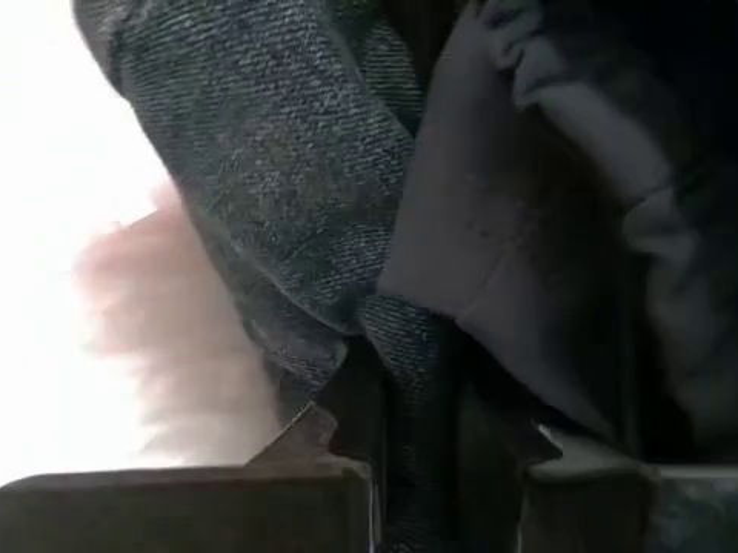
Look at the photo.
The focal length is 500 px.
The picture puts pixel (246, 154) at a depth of 3.4 inches.
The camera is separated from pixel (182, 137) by 3.4 inches.
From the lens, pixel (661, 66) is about 2.8 inches away.
